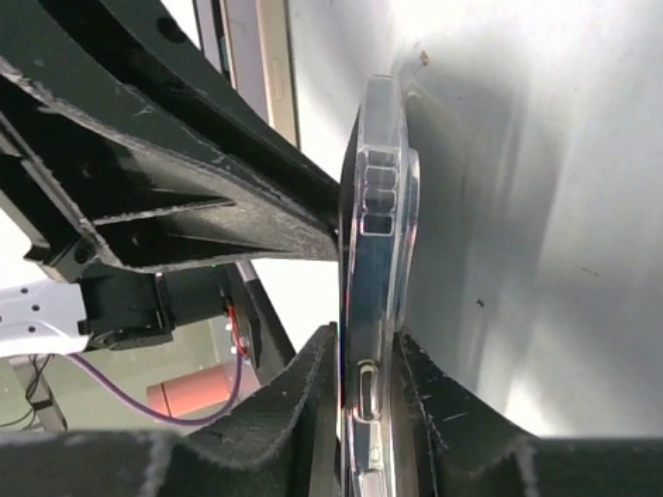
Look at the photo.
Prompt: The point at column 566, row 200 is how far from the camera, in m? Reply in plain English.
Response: I'd say 0.108 meters.

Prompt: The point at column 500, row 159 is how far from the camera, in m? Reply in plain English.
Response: I'd say 0.126 meters.

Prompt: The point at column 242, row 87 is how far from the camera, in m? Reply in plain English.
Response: I'd say 0.306 meters.

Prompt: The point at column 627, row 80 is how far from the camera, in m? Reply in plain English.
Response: I'd say 0.089 meters.

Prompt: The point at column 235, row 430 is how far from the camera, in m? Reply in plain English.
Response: I'd say 0.079 meters.

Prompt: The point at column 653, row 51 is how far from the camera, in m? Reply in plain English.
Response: I'd say 0.083 meters.

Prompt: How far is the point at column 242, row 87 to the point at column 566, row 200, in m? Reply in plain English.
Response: They're about 0.233 meters apart.

